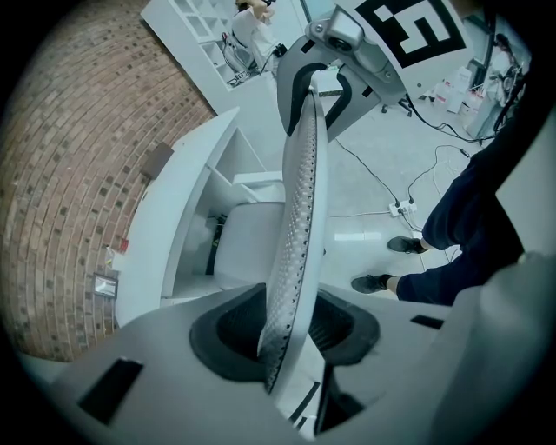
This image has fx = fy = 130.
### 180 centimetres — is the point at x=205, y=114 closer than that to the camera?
Yes

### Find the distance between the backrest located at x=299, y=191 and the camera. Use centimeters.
Roughly 9.9 centimetres.

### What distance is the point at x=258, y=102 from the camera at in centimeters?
Approximately 90.3 centimetres.

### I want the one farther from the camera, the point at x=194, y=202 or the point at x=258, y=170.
the point at x=258, y=170

